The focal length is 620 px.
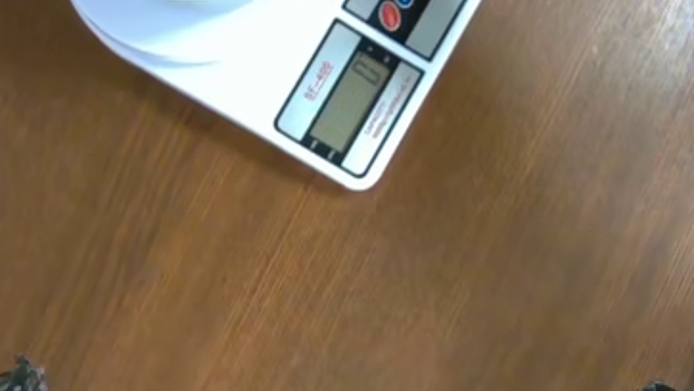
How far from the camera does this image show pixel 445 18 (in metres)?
0.34

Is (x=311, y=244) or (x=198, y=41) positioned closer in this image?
(x=198, y=41)

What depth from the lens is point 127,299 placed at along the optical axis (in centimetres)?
33.8

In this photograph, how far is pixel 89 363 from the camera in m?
0.34

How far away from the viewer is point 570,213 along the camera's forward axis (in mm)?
344

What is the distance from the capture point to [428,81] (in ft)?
1.10

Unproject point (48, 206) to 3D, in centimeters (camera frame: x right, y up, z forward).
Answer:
(-16.4, -0.6, 34.2)

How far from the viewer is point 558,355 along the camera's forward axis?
1.106 ft

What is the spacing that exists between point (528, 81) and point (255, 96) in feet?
0.50

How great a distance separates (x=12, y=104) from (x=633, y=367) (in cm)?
37.2

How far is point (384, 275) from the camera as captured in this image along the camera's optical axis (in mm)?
340

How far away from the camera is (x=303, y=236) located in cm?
34.1

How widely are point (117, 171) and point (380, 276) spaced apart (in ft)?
0.51

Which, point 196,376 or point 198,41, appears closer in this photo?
point 198,41

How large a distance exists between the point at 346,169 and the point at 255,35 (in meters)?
0.08

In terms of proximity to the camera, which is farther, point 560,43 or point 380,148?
point 560,43

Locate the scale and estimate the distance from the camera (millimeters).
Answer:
(365, 58), 330 millimeters

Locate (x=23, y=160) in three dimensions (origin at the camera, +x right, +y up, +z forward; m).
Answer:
(-0.179, 0.020, 0.344)
